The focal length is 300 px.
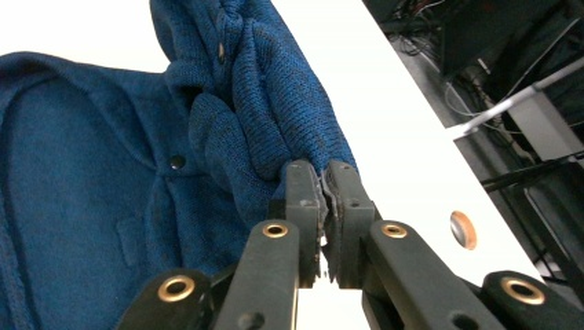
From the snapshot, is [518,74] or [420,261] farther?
[518,74]

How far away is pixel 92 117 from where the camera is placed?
0.226m

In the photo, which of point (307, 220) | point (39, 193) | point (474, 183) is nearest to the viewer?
point (307, 220)

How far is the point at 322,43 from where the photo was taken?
1.300 ft

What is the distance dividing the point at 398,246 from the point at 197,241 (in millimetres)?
173

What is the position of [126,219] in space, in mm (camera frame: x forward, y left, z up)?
(206, 115, -38)

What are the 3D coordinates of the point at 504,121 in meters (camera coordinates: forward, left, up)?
(1.712, -1.229, 0.248)

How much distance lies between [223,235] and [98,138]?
11.9 centimetres

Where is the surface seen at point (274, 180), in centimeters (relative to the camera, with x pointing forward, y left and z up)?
(13.5, 0.7, -0.7)

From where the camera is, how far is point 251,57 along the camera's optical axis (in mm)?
134

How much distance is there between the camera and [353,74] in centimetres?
39.6

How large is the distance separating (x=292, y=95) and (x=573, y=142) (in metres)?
1.697

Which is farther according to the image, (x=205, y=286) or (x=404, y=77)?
(x=404, y=77)

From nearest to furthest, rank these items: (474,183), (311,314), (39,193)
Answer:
(39,193), (311,314), (474,183)

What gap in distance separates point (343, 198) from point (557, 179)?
3.940ft

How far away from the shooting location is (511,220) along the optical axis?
146.0 cm

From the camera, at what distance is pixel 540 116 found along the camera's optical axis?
4.383ft

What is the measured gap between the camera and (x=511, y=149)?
5.863 ft

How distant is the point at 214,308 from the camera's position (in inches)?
2.37

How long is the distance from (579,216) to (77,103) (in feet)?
4.158

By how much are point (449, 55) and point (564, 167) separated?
0.932 meters

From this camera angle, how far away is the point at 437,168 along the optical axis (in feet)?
1.279

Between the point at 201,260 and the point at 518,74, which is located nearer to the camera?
the point at 201,260
